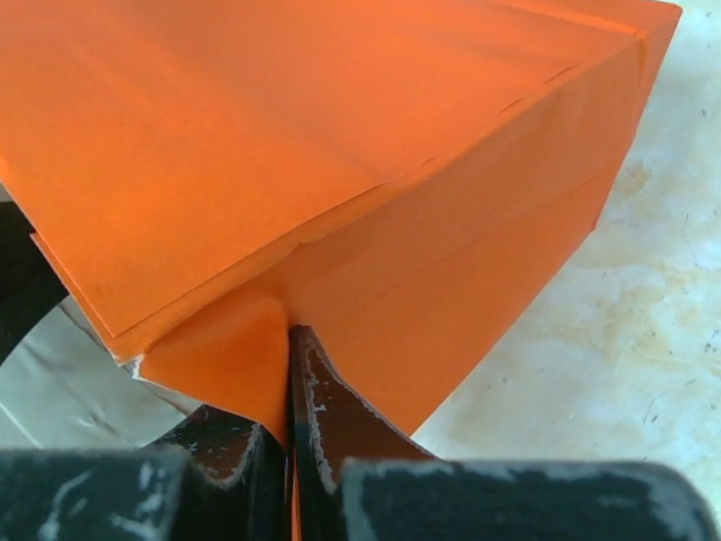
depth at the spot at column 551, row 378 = 30.9 centimeters
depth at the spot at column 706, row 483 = 27.7 centimeters
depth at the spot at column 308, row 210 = 11.9 centimeters
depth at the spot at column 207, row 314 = 10.3 centimeters
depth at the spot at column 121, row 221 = 10.7 centimeters
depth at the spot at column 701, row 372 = 28.6 centimeters
